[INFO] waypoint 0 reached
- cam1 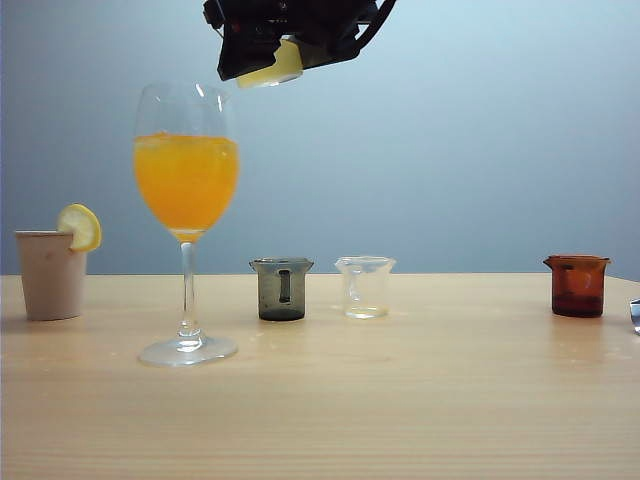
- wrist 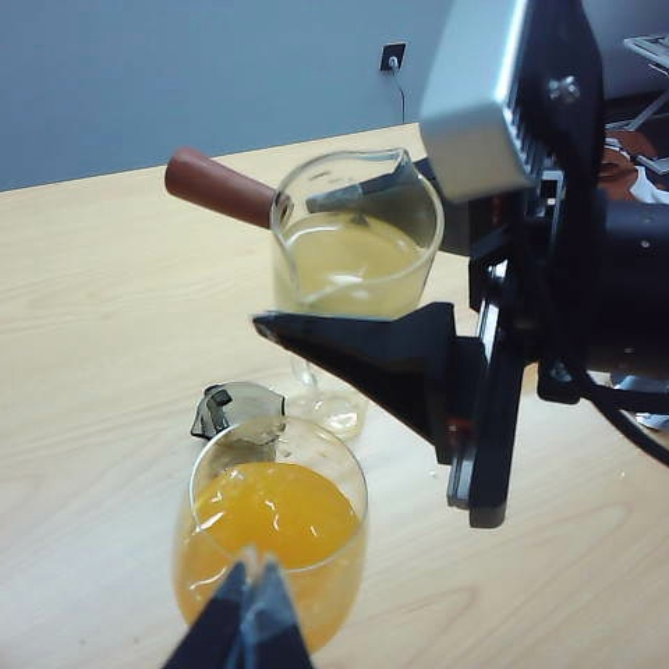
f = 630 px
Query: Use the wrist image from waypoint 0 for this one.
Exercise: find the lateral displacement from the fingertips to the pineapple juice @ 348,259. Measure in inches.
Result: 0.8 inches to the right, roughly.
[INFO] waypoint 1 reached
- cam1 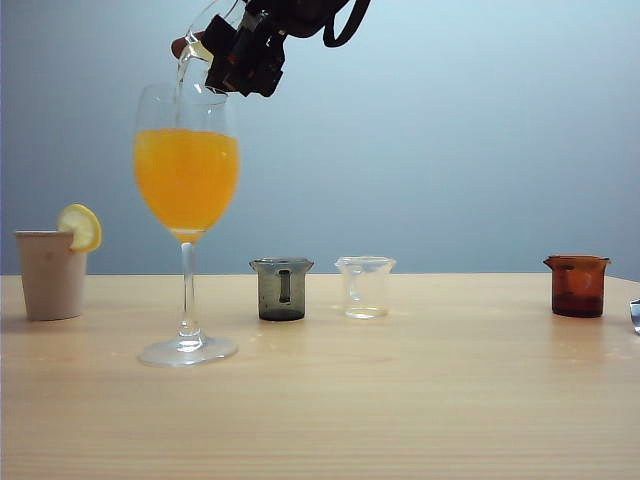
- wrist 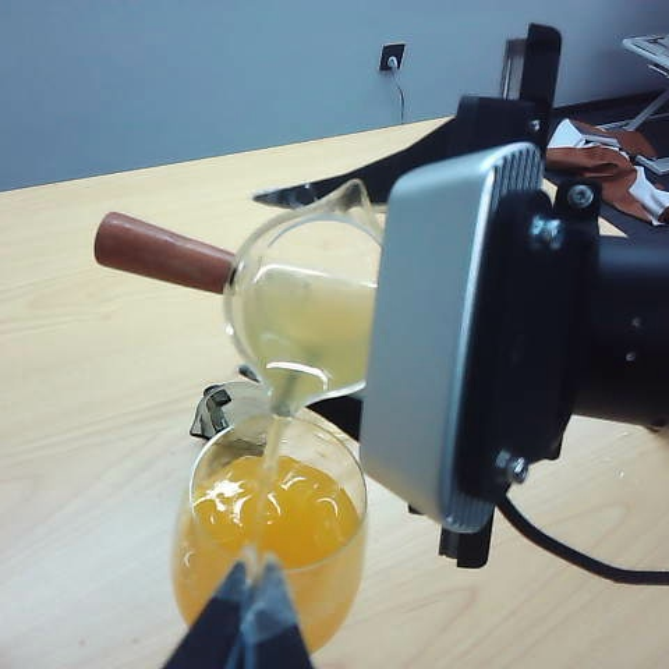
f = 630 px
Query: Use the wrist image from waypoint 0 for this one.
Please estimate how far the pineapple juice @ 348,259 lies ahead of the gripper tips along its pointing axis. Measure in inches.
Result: About 5.4 inches.
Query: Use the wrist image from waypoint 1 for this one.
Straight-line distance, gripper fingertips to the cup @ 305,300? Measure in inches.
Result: 4.5 inches, roughly.
